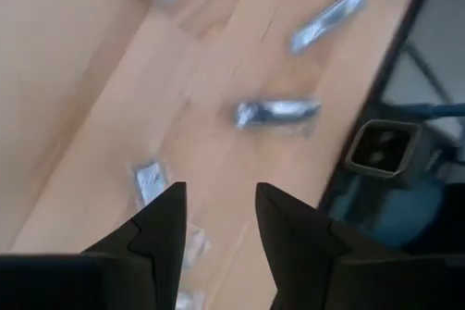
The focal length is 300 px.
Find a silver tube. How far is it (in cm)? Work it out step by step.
Location: (276, 113)
Opposite edges: (276, 100), (278, 124)
Size in pixels = √((278 - 276)² + (124 - 100)²) = 24 px
True size ≈ 1.7 cm
Distance = focal length · true size / size in pixels = 300 · 1.7 / 24 = 21.2 cm
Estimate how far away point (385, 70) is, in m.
0.27
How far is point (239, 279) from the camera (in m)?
0.23
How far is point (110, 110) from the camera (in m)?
0.17
